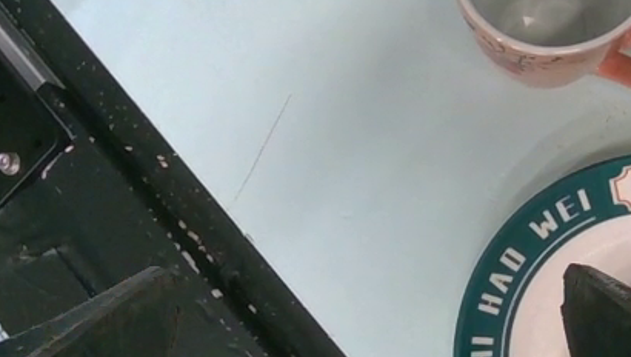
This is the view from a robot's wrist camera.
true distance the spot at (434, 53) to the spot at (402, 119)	40 millimeters.
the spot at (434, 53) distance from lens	362 millimeters.
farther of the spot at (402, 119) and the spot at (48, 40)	The spot at (48, 40).
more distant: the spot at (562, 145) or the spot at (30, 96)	The spot at (30, 96).
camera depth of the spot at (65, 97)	429 millimeters.
